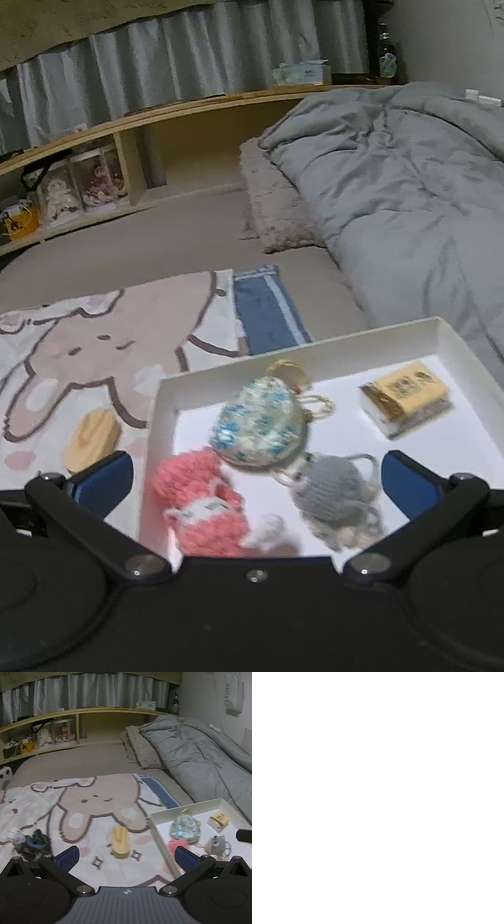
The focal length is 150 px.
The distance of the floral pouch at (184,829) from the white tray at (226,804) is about 23.2 centimetres.
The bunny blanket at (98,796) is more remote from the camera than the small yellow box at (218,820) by 13.0 centimetres.
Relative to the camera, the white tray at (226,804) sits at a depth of 44.1 centimetres.
